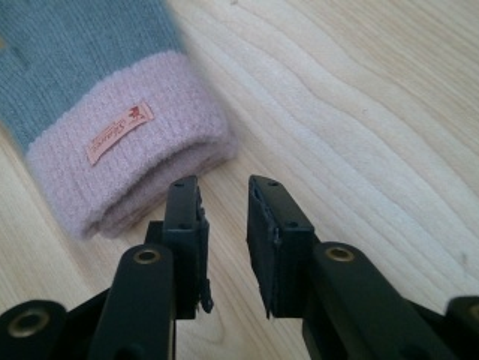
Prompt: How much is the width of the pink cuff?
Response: 7.9 centimeters

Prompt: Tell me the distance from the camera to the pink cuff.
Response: 12.3 centimeters

